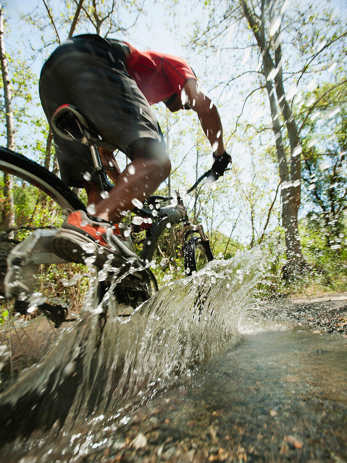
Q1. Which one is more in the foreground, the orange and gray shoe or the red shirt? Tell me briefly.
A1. The orange and gray shoe, it seems.

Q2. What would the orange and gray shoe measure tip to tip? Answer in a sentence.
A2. My estimate is 296 mm.

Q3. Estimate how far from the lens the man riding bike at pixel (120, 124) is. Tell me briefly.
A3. 1066 mm.

